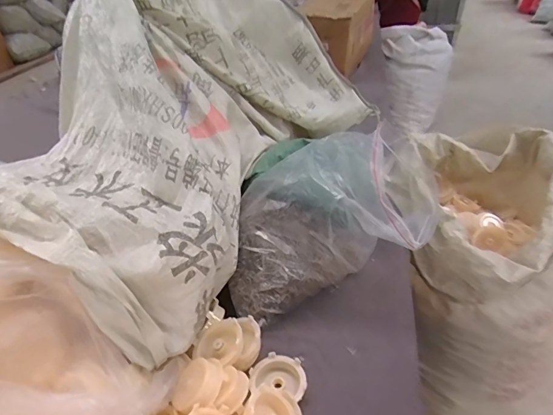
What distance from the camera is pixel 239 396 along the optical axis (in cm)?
35.9

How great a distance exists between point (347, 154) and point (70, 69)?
0.465m

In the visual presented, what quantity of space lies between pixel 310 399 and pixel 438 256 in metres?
0.312

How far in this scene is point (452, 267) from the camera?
585 millimetres

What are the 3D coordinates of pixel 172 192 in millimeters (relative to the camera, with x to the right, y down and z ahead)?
(-116, -17, 432)

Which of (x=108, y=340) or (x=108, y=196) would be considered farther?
(x=108, y=196)

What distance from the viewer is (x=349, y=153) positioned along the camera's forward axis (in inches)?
20.01

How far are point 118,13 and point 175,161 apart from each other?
0.252 metres

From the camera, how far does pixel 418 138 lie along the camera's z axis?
0.834 meters

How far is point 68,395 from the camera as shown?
30.1 centimetres

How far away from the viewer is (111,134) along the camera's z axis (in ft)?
1.687

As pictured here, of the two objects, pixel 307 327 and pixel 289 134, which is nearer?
pixel 307 327

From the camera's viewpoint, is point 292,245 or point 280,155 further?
point 280,155

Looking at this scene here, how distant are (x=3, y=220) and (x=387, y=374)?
42.4cm

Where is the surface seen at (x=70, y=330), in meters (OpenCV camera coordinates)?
(-0.194, 0.116, 0.365)

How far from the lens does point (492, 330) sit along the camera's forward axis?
2.198 feet

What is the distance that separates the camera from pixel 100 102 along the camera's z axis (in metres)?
0.543

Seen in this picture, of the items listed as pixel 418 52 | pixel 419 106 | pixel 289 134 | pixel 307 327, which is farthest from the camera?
pixel 419 106

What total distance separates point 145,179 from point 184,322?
17.2 centimetres

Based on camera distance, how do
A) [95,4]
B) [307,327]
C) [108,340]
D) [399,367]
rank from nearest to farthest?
[108,340], [399,367], [307,327], [95,4]

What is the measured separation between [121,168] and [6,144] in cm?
63.4

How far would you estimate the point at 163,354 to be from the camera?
1.190 feet

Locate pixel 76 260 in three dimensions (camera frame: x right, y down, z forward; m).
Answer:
(-0.166, 0.044, 0.321)
